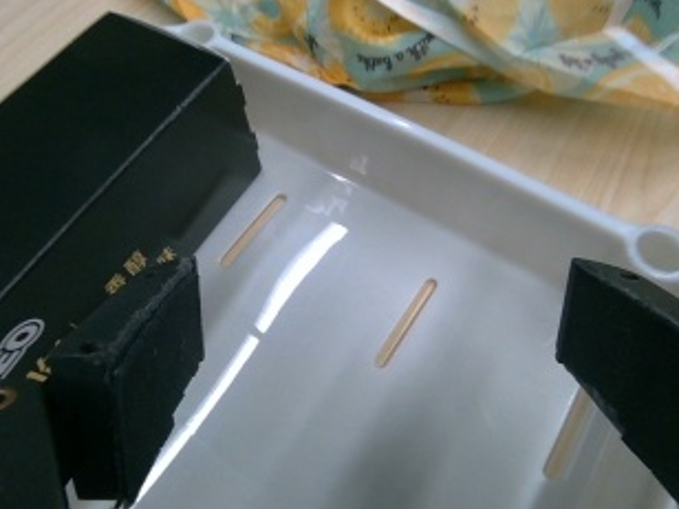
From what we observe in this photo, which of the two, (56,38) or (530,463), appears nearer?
(530,463)

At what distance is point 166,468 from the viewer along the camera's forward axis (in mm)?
141

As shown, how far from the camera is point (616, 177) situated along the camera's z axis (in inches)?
7.03

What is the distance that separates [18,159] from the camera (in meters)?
0.122

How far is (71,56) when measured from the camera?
13.9cm

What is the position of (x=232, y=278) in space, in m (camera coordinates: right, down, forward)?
(-0.037, 0.008, 0.167)

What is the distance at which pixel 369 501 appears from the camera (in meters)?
0.134

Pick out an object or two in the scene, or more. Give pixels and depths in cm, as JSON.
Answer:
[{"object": "white tray", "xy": [488, 199], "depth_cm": 14.6}, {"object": "black box", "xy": [38, 199], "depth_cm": 11.7}]

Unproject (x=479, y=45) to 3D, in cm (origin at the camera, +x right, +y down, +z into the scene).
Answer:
(4.7, -7.0, 15.9)

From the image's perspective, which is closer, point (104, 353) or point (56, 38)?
point (104, 353)

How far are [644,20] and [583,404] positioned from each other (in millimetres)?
146

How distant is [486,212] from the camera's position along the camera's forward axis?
0.151 m

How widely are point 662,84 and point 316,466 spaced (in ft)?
0.528

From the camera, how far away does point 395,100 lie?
0.200 meters

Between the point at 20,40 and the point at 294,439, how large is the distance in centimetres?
23.2

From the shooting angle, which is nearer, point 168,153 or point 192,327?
point 192,327

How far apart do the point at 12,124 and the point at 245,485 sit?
0.391 ft

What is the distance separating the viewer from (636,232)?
126mm
